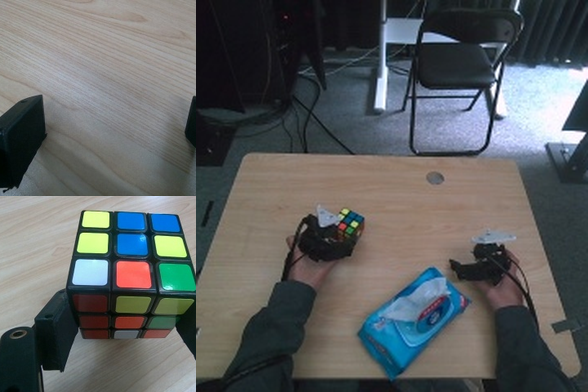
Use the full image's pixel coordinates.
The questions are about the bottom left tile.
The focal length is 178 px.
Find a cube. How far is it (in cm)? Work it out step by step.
Location: (133, 273)
Edge pixels: (68, 274), (194, 274)
Apparent span = 194 − 68 = 126 px
Actual span ≈ 5.7 cm
Distance from the camera = focal length × actual span ÷ apparent span = 178 × 5.7 ÷ 126 = 8.1 cm
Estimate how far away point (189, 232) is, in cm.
22.7
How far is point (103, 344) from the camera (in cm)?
15.0
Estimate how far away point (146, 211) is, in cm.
25.0
